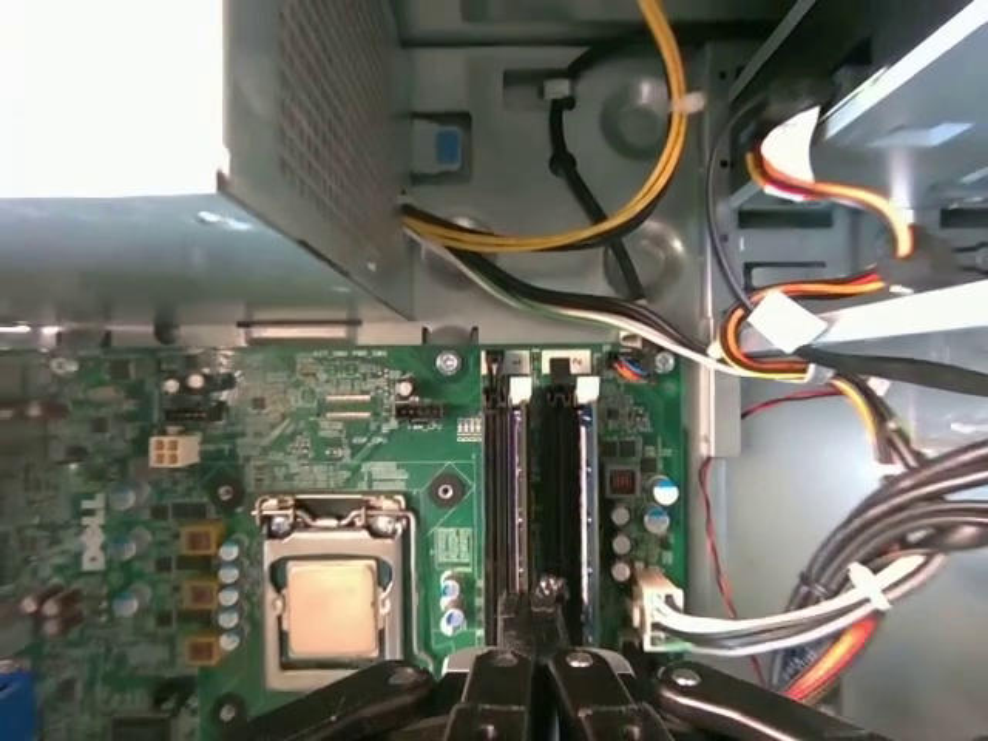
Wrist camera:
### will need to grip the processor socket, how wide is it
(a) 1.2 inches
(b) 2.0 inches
(a)

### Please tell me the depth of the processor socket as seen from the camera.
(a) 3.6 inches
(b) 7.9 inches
(b)

